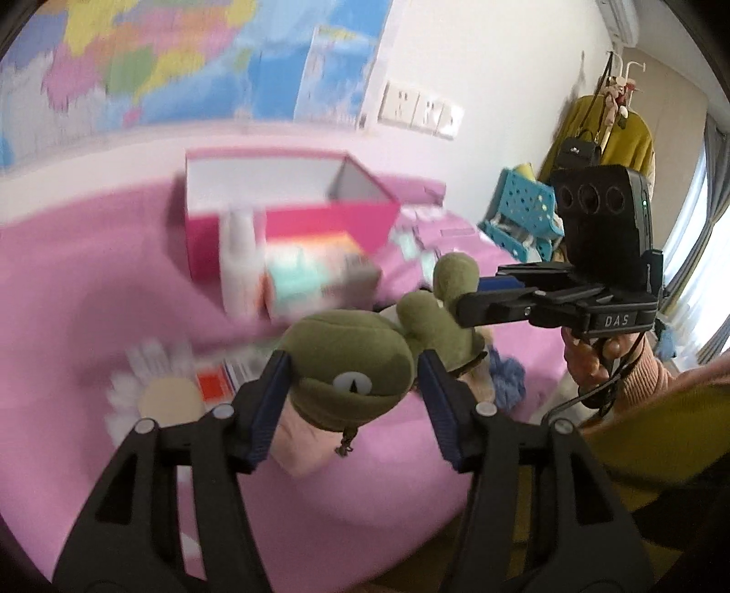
How far away from the viewer does the surface at (241, 162) sit?
Options: 15.0 inches | 7.4 inches
Answer:
15.0 inches
How far is the surface at (241, 162) away from the surface at (252, 488)?
Options: 16.5 inches | 10.7 inches | 4.5 inches | 7.0 inches
Answer:
16.5 inches
distance camera the surface at (197, 310)
Options: 10.5 inches | 6.8 inches
Answer:
10.5 inches
